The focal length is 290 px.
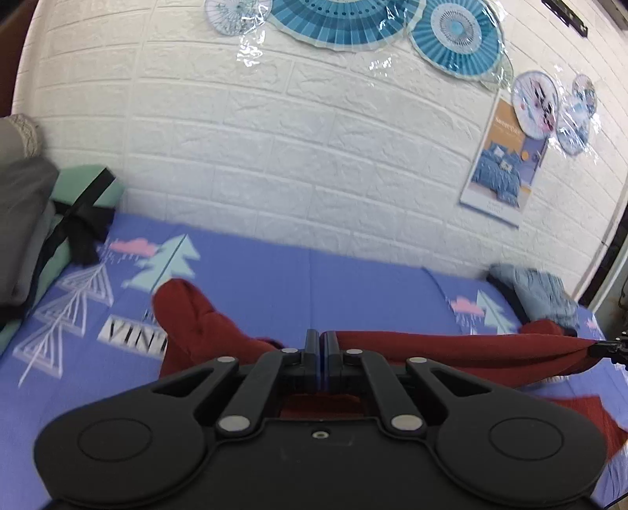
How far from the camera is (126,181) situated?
0.472m

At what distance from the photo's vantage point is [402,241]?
0.597 meters

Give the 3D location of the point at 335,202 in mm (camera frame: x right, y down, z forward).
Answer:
(23, -125, 543)

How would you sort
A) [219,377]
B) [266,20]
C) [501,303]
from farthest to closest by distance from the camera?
[501,303], [266,20], [219,377]

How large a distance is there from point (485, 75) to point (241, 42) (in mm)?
454

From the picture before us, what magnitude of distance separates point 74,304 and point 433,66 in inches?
26.16

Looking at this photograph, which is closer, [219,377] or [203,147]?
[219,377]

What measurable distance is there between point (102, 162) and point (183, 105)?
8.45 inches

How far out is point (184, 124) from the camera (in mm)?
437

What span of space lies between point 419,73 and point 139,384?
0.608 meters

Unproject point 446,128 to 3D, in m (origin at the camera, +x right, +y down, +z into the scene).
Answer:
(0.235, -0.267, 0.478)

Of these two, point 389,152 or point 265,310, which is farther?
point 389,152

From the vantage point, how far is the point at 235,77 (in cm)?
40.6

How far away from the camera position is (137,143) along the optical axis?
439mm

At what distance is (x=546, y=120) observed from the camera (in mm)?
457

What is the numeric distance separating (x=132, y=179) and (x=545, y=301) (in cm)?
89.2

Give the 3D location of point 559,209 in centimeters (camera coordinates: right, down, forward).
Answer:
(62.9, -15.9, 58.0)

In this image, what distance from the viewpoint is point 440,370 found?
0.087 m

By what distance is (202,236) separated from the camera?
472mm

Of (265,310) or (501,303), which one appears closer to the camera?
(265,310)

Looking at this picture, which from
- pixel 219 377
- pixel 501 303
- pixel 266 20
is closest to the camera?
pixel 219 377

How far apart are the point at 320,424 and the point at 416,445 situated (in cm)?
2.2

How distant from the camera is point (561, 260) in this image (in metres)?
0.669
